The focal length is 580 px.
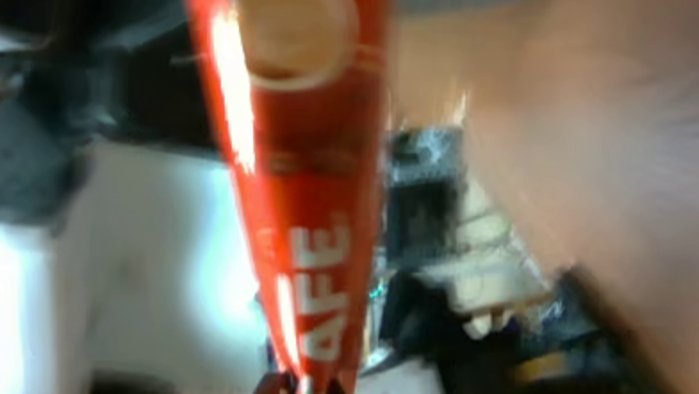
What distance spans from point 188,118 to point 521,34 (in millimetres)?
469

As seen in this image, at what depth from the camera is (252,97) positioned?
0.244 ft

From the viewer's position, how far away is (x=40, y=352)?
32.9cm

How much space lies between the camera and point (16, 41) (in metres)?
0.16

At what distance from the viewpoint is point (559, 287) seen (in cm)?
53.1

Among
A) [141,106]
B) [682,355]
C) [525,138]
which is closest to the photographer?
[141,106]

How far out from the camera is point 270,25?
0.07 meters

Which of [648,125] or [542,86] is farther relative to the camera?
[542,86]

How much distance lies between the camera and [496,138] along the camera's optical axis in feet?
2.20

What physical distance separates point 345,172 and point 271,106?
0.52 inches

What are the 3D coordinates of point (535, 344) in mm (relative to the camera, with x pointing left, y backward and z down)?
(-151, -484, 121)

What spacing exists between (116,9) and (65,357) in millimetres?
255

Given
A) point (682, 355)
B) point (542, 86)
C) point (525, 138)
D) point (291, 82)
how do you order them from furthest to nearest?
point (525, 138) > point (542, 86) > point (682, 355) > point (291, 82)

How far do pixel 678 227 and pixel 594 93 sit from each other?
131mm

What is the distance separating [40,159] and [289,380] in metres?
0.23

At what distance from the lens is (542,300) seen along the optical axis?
54.7cm

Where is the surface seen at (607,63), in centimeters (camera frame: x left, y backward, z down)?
(-19.0, -44.1, -9.9)

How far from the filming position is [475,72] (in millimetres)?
723

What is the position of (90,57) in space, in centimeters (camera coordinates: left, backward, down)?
(8.1, -17.5, -4.4)

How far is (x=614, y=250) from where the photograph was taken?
17.68 inches

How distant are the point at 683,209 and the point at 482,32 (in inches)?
15.05

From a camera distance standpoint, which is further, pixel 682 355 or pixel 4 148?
pixel 682 355

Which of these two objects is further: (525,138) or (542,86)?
(525,138)
